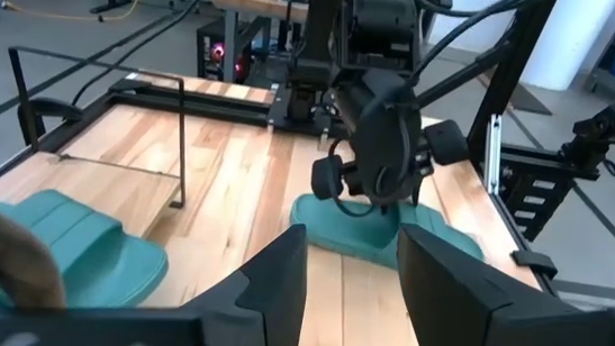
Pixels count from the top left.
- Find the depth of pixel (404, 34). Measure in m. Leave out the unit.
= 0.342
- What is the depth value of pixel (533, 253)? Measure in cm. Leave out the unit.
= 52.7
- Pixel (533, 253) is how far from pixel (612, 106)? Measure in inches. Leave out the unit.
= 15.4
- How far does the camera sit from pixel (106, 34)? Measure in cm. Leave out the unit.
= 352.5
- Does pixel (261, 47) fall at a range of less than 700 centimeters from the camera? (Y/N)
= Y
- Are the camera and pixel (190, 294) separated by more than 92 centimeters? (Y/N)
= N
